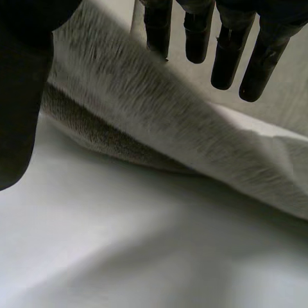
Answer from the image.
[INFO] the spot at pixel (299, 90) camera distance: 57.3 centimetres
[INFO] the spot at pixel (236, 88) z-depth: 67.0 centimetres
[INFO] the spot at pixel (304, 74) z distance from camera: 55.9 centimetres
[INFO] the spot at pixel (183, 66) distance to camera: 76.5 centimetres
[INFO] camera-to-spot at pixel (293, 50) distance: 56.5 centimetres
